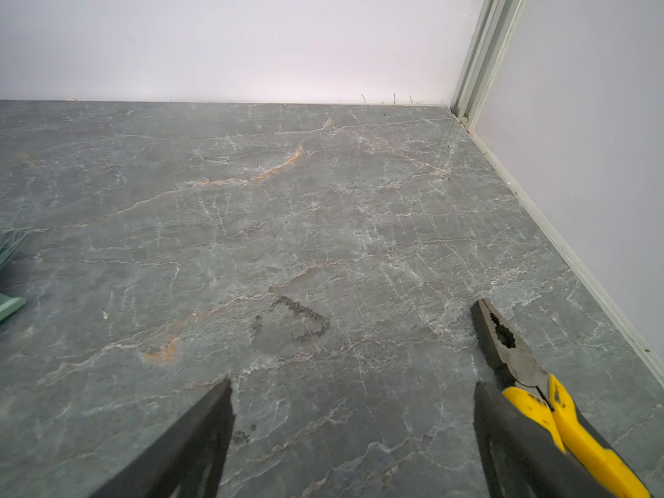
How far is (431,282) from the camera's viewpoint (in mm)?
209

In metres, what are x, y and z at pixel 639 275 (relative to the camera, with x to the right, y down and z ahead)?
(0.266, 0.021, 0.222)

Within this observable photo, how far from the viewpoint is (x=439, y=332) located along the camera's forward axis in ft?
0.609

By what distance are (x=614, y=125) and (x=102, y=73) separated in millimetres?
559

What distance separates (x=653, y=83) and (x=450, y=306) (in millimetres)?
238

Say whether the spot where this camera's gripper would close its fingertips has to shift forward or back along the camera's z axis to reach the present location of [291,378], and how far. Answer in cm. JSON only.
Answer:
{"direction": "forward", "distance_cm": 7.2}

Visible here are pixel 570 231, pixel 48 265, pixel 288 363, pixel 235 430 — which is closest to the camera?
pixel 235 430

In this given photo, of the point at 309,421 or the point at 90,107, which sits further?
the point at 90,107

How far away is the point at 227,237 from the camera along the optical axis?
0.755ft

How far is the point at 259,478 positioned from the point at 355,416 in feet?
0.173

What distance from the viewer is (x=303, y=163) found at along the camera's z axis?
29.5 cm

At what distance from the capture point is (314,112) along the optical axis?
0.365m

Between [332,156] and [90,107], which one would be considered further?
[90,107]

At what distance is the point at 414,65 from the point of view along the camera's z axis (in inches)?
15.41

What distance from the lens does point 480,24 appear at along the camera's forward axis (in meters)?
0.357

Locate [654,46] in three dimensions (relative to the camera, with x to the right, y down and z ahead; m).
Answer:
(0.257, -0.152, 0.198)

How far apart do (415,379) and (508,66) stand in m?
0.395

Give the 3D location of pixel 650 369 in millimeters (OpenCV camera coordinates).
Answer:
(214, 76, 173)

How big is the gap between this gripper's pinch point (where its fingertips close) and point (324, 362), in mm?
80

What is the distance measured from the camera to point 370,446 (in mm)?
148

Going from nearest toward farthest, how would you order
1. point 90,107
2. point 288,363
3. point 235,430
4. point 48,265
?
1. point 235,430
2. point 288,363
3. point 48,265
4. point 90,107

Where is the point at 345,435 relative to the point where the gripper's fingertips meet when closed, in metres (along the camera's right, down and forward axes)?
(0.001, 0.045, 0.055)

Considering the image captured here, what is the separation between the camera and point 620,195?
232mm

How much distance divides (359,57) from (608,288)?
15.09 inches

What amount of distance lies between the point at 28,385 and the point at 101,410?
44 mm

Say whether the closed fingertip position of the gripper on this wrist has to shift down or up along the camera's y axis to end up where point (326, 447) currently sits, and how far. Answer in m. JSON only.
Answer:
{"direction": "down", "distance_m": 0.048}

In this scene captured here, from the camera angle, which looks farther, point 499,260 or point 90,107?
point 90,107
